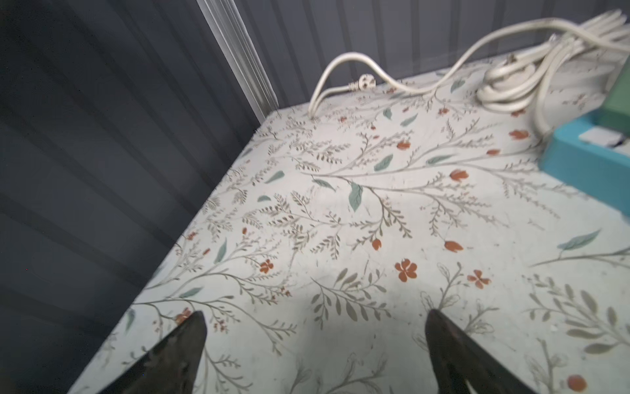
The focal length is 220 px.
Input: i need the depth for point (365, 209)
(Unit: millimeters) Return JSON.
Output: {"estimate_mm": 222}
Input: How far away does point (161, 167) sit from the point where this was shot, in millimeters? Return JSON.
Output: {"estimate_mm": 322}
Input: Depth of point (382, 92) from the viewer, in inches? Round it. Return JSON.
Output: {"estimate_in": 15}
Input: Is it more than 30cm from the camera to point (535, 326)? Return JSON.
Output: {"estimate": false}
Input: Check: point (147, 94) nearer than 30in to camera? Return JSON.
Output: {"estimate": true}
